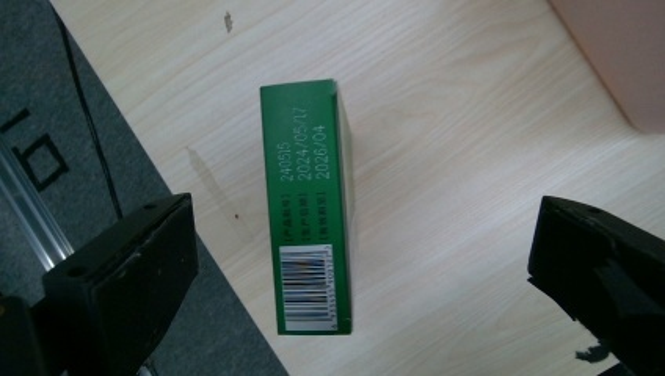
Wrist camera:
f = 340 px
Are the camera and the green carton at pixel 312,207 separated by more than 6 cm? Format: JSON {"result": true}
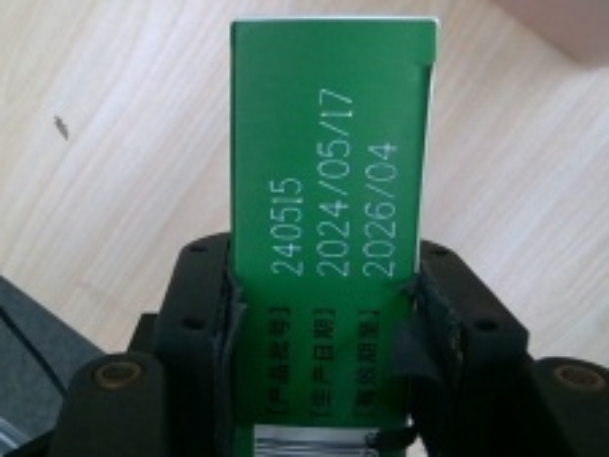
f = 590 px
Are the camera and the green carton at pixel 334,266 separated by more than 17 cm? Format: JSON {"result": false}
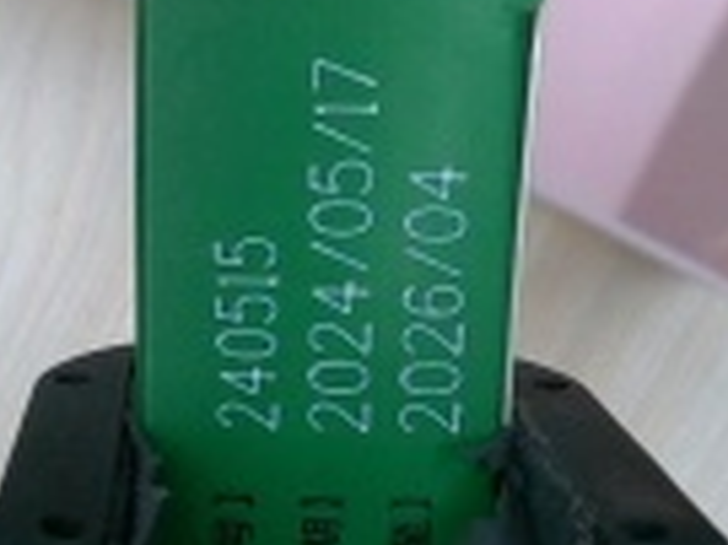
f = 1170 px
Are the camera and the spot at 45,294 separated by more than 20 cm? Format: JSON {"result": true}
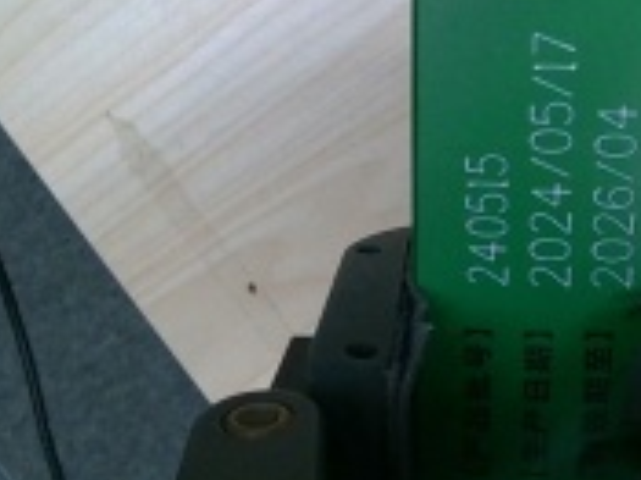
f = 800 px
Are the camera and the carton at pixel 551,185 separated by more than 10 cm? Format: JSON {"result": false}
